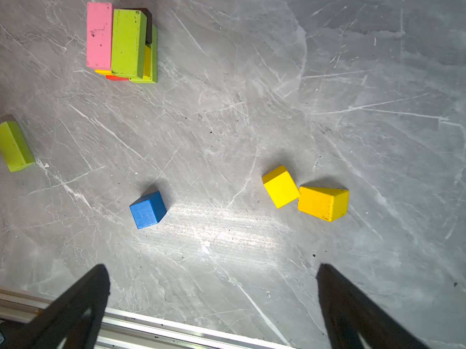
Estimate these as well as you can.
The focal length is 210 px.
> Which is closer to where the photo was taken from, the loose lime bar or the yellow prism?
The yellow prism.
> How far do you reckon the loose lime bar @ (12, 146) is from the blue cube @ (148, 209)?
21.2 cm.
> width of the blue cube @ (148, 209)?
4.0 cm.
